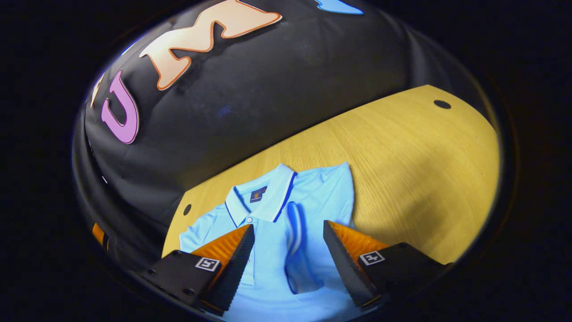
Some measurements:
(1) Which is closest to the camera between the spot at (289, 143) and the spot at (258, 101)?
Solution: The spot at (258, 101) is closer.
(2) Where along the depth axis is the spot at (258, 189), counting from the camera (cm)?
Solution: That's 28.3 cm.
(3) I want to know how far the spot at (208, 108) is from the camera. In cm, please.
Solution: Close to 27.7 cm.
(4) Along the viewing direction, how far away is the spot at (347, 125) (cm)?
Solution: About 28.9 cm.
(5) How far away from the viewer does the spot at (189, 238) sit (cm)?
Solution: I'd estimate 26.7 cm.
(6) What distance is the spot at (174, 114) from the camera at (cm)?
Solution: Looks like 26.1 cm.
